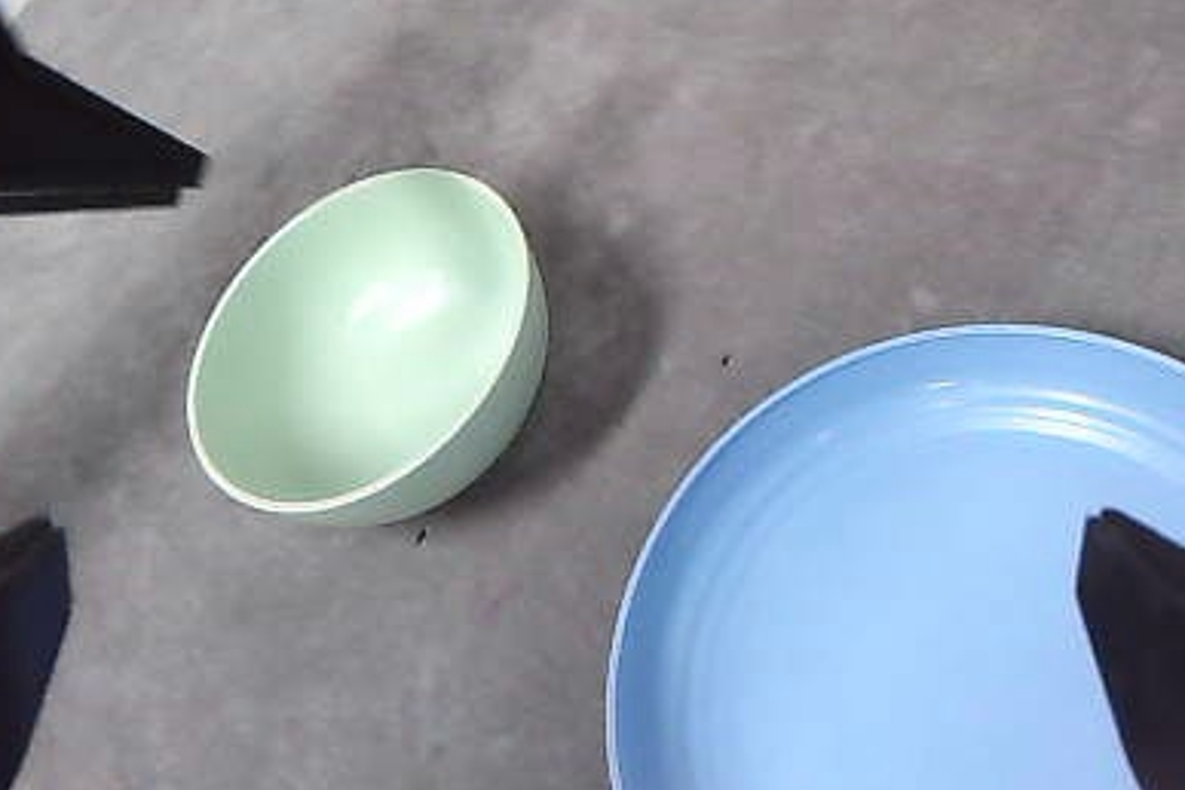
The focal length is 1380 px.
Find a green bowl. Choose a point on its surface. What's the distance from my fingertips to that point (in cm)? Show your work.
Where the fingertips would meet: pixel (583, 559), depth ≈ 12.3 cm
Green bowl: pixel (368, 356), depth ≈ 53.3 cm
Ahead = object depth - fingertip depth = 53.3 - 12.3 = 41.0 cm
Right of the fingertips ≈ -8.0 cm
Down from the fingertips ≈ 2.0 cm
Total distance = sqrt(ahead^2 + right^2 + down^2) = sqrt(41.0^2 + (-8.0)^2 + 2.0^2) = 41.8 cm
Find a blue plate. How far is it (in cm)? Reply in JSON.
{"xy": [871, 770], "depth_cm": 36.6}
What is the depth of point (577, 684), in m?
0.419
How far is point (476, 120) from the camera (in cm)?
59.3
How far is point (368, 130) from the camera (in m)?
0.620
